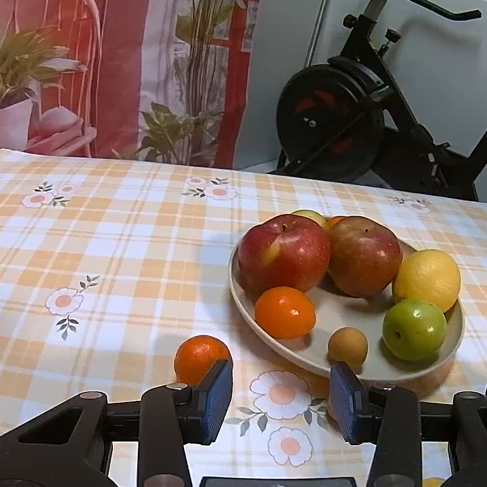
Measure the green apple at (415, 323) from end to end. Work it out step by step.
Actual size ≈ 4.4 cm
Endpoints: (409, 361), (419, 300)
Size in the image = √((419 - 409)² + (361 - 300)²) = 62 px
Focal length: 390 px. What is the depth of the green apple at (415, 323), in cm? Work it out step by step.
Distance = focal length × actual size / size in the image = 390 × 4.4 / 62 = 27.7 cm
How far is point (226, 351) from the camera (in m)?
0.232
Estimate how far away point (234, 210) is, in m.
0.418
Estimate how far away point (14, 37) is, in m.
0.405
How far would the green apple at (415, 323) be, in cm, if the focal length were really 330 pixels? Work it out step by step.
Distance = focal length × actual size / size in the image = 330 × 4.4 / 62 = 23.4 cm
